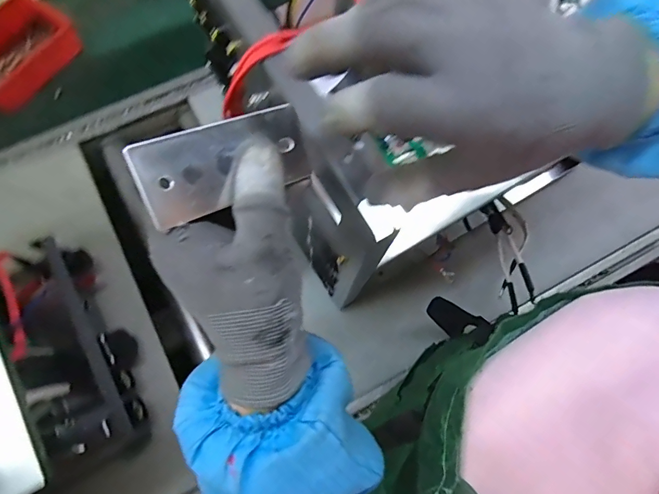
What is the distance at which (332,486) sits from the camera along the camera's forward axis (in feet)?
0.728

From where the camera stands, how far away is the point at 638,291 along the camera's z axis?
257 mm

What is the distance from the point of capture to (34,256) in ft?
1.979

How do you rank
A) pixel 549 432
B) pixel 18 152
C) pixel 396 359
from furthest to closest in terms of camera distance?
pixel 18 152
pixel 396 359
pixel 549 432

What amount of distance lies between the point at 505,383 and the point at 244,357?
0.149 m

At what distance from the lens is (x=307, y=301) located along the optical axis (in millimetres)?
631

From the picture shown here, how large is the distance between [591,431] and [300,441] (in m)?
0.138

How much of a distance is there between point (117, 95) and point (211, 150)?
0.687 m

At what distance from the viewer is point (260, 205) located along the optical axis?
0.199 m

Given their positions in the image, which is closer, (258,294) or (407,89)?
(407,89)

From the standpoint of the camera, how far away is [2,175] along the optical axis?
27.78 inches

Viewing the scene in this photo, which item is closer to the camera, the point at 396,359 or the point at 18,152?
the point at 396,359

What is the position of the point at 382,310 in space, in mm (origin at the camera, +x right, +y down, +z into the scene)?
(85, 102, 669)

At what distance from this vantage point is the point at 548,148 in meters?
0.188

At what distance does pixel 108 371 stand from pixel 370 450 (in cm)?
43.6

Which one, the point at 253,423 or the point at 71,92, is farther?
the point at 71,92

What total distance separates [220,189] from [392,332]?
0.508m

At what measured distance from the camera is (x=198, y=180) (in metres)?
0.205

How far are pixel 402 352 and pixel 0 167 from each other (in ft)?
2.432

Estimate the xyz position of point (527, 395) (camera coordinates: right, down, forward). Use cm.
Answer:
(10.7, 8.0, 22.5)

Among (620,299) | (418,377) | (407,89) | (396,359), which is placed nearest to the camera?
(407,89)

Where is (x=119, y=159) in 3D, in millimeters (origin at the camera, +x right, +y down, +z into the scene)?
(-376, -157, 749)

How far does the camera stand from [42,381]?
1.696ft
